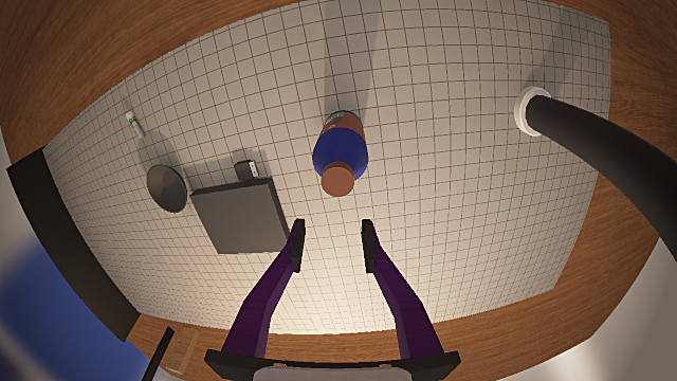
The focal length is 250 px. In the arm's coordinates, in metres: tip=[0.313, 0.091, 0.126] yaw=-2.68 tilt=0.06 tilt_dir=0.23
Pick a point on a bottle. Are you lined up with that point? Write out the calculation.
Bottle: at (341, 151)
Spot straight below the gripper: (338, 178)
Offset right in the picture ≈ 0.001 m
Offset up in the picture ≈ 0.015 m
Picture right, in the arm's axes = (cos(yaw), sin(yaw)) = (cos(-2.68), sin(-2.68)) = (-0.895, -0.445)
Picture up, in the arm's axes = (-sin(yaw), cos(yaw)) = (0.445, -0.895)
Move = offset right · picture right + offset up · picture up = 0.001 · (-0.895, -0.445) + 0.015 · (0.445, -0.895) = (0.006, -0.014) m
Target = tip + move = (0.313, 0.091) + (0.006, -0.014) = (0.319, 0.077) m
Distance to move = √(0.006² + (-0.014)²) = 0.015 m
Lined up (within 0.02 m)? 0.015 < 0.02, so yes
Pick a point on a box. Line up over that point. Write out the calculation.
Box: at (242, 217)
Spot straight below the gripper: (338, 178)
Offset right in the picture ≈ -0.187 m
Offset up in the picture ≈ -0.164 m
Picture right, in the arm's axes = (cos(yaw), sin(yaw)) = (cos(-2.68), sin(-2.68)) = (-0.895, -0.445)
Picture up, in the arm's axes = (-sin(yaw), cos(yaw)) = (0.445, -0.895)
Move = offset right · picture right + offset up · picture up = -0.187 · (-0.895, -0.445) + (-0.164) · (0.445, -0.895) = (0.094, 0.230) m
Target = tip + move = (0.313, 0.091) + (0.094, 0.230) = (0.407, 0.321) m
Distance to move = √(0.094² + 0.230²) = 0.248 m
Lined up before the move (within 0.02 m)? 0.248 ≥ 0.02, so no
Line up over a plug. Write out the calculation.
Plug: at (245, 169)
Spot straight below the gripper: (338, 178)
Offset right in the picture ≈ -0.169 m
Offset up in the picture ≈ -0.072 m, after correcting for the viewing angle (in raw pixels, the point is above the landing spot)
Picture right, in the arm's axes = (cos(yaw), sin(yaw)) = (cos(-2.68), sin(-2.68)) = (-0.895, -0.445)
Picture up, in the arm's axes = (-sin(yaw), cos(yaw)) = (0.445, -0.895)
Move = offset right · picture right + offset up · picture up = -0.169 · (-0.895, -0.445) + (-0.072) · (0.445, -0.895) = (0.119, 0.140) m
Target = tip + move = (0.313, 0.091) + (0.119, 0.140) = (0.432, 0.231) m
Distance to move = √(0.119² + 0.140²) = 0.184 m
Lined up before the move (within 0.02 m)? 0.184 ≥ 0.02, so no
